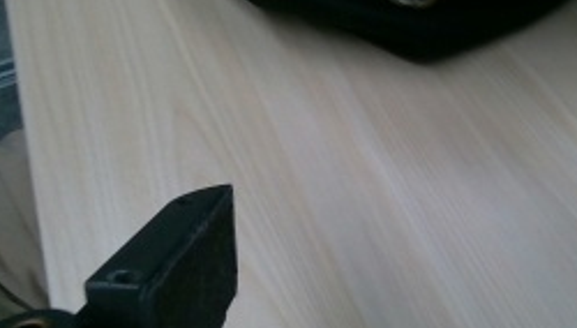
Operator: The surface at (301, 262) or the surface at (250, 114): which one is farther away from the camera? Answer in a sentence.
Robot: It would be the surface at (250, 114).
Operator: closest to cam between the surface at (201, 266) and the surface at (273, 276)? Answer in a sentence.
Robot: That would be the surface at (201, 266).
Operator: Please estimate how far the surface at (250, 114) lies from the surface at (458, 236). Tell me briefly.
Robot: About 0.110 m apart.
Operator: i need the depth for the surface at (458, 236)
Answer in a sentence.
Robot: It's roughly 0.190 m from the lens.
